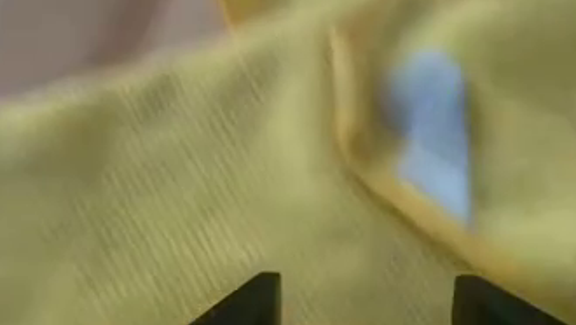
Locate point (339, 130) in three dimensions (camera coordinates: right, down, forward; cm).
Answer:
(1.3, -0.8, 14.3)

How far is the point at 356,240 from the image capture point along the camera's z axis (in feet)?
0.441

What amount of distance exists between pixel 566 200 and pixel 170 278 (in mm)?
98

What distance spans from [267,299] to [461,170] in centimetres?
7.2

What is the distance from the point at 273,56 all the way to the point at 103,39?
44 mm

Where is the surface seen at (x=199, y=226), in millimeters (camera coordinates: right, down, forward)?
(-21, 15, 137)

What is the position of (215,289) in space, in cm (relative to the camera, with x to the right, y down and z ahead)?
(-1.7, 3.0, 13.2)

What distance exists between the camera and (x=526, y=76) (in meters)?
0.144

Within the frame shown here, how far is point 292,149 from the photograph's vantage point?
0.142 meters

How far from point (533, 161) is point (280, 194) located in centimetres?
6.5

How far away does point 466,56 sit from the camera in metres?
0.145

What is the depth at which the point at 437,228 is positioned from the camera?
135 millimetres

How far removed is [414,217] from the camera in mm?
135

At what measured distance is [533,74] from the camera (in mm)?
144

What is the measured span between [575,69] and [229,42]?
9.1 centimetres

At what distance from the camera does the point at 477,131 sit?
142 millimetres

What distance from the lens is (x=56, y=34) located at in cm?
15.2

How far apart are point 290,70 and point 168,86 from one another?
0.102 feet
